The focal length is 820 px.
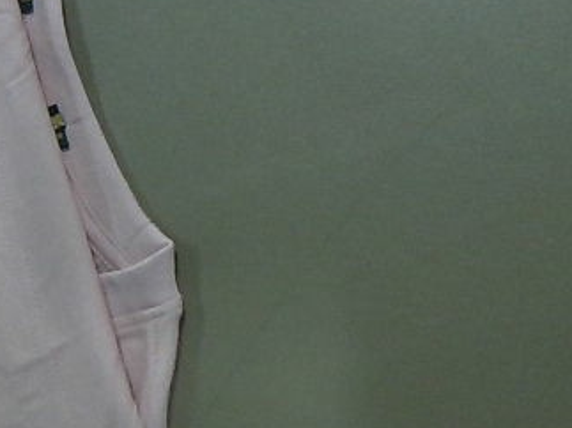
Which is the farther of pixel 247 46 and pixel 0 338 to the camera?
pixel 0 338

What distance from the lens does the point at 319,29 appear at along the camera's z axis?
284 mm

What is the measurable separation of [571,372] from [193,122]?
0.507 ft

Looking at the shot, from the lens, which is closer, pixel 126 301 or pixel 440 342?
pixel 440 342

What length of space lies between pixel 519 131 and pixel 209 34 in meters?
0.115

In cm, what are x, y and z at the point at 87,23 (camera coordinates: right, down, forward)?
(-7.4, -7.1, 30.6)

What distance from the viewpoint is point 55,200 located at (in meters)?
0.302

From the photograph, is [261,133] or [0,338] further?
[0,338]

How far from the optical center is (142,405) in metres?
0.298

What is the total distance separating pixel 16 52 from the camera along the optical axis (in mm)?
305

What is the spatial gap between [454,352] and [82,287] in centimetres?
13.2

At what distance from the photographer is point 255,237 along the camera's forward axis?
29.1cm

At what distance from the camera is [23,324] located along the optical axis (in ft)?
1.009

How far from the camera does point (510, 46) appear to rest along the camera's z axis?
0.268m

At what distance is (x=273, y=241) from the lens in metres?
0.289

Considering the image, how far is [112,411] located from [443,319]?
0.120 meters

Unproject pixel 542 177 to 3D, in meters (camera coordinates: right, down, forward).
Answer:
(0.085, -0.012, 0.266)

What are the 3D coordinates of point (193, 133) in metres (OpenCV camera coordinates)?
(-0.033, -0.029, 0.296)

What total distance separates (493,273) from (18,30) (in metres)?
0.192

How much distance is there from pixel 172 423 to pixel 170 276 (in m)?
0.051

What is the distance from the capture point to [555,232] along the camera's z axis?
0.265 metres
